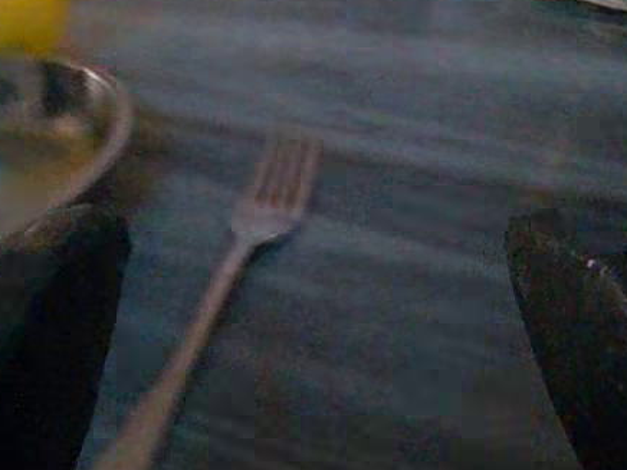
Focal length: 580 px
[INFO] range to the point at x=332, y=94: 10.2 inches
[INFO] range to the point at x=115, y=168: 8.6 inches
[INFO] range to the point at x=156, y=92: 10.5 inches
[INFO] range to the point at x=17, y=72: 9.8 inches
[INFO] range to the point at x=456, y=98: 9.8 inches
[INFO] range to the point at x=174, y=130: 9.4 inches
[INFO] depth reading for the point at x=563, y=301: 3.3 inches
